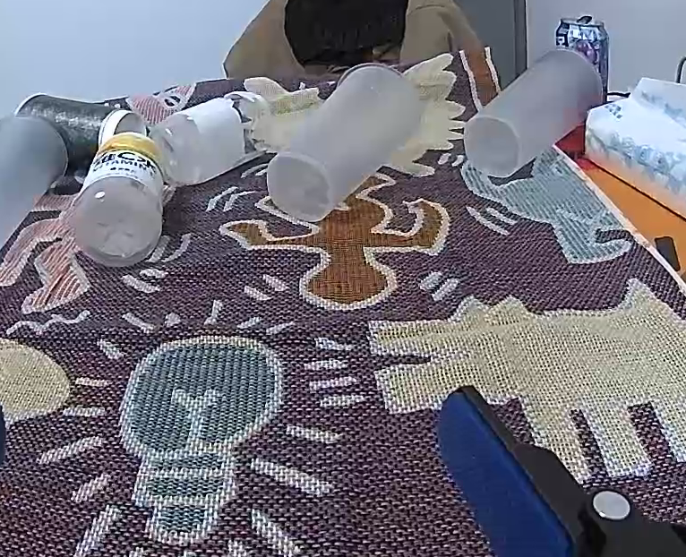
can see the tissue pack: true
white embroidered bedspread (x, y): not in view
